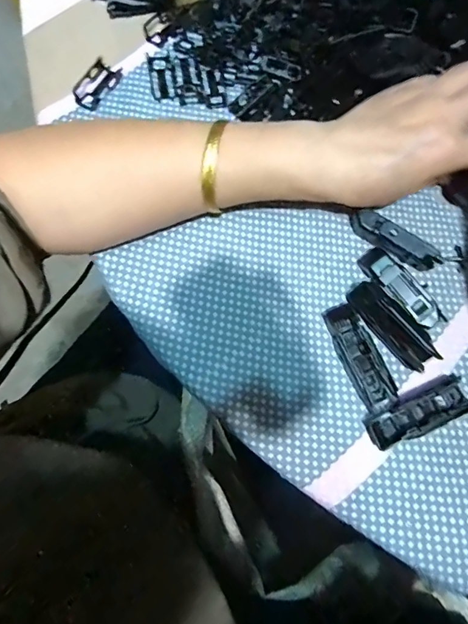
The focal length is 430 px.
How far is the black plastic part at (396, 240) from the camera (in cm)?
29.1
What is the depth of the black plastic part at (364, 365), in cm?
27.0
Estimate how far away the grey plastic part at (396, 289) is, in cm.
28.5
